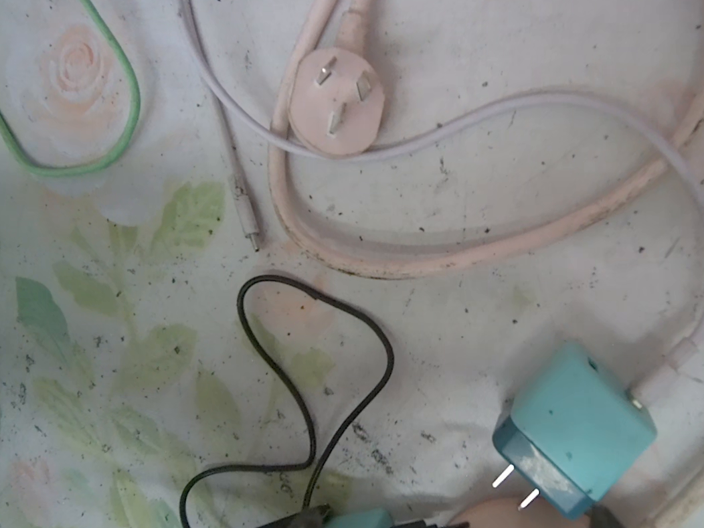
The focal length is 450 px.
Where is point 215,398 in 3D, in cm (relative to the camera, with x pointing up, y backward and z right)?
(-6.4, -24.7, -6.5)

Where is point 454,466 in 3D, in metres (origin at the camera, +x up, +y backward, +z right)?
(-0.084, -0.192, 0.046)

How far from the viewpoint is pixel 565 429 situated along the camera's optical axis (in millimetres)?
143

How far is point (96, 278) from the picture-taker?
27.4 centimetres

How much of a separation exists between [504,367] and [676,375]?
6.5cm

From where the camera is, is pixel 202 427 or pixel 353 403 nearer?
pixel 353 403

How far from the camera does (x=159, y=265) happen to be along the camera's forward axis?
25.3cm

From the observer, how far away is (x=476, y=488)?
0.617 ft

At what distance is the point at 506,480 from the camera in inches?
7.14

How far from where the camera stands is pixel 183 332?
0.252 meters

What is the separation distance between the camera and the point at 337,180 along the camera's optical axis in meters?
0.203

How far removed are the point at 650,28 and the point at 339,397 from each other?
0.188m

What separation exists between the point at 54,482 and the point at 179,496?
9.3cm

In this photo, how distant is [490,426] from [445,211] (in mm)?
87

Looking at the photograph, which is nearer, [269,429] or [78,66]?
[269,429]

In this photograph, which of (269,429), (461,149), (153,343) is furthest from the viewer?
(153,343)

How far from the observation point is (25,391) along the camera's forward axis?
0.311 metres

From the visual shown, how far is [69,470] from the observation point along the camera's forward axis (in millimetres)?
303

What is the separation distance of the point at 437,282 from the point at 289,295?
0.072 meters

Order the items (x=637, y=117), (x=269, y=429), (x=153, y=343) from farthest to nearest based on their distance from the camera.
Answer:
(x=153, y=343)
(x=269, y=429)
(x=637, y=117)

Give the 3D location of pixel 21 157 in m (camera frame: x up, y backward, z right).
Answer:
(0.052, -0.285, -0.167)

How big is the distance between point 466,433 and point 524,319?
5.4cm
